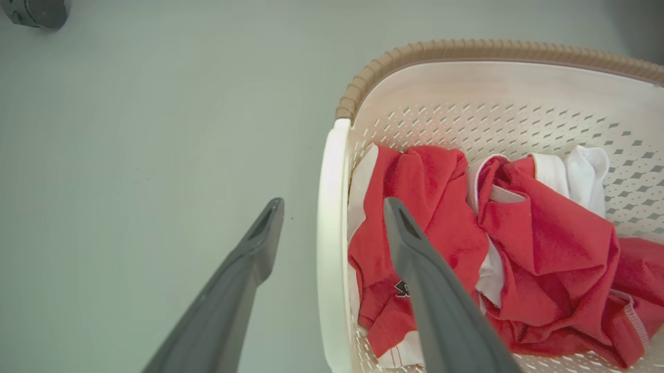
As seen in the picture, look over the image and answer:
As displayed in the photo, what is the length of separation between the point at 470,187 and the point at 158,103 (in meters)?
0.347

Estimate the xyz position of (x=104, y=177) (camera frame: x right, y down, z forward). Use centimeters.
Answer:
(-24.6, -2.3, 26.5)

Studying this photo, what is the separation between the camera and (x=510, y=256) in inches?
7.52

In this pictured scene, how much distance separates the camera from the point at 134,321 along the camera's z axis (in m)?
0.234

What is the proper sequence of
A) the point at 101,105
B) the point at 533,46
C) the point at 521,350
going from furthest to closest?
1. the point at 101,105
2. the point at 521,350
3. the point at 533,46

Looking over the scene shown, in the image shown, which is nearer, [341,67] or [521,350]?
[521,350]

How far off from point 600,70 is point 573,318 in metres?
0.185

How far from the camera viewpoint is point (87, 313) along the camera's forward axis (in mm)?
232

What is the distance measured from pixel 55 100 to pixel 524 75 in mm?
484

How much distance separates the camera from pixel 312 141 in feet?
0.953

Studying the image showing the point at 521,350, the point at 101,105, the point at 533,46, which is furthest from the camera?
the point at 101,105

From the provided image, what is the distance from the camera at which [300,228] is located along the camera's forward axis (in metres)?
0.268

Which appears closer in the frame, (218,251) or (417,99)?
(417,99)

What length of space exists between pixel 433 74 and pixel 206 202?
0.794ft

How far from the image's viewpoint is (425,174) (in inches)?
8.31

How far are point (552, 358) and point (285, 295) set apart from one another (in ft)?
0.780

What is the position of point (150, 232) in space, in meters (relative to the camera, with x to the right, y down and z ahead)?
(-0.186, 0.036, 0.255)

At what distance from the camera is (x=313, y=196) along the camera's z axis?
0.276 m

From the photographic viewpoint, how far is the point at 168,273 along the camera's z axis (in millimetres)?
247

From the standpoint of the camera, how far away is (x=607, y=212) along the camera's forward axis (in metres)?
0.219

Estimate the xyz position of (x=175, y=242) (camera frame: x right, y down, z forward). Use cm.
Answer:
(-16.0, 4.6, 25.4)

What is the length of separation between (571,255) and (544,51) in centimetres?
14.4

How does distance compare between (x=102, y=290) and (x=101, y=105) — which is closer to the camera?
(x=102, y=290)
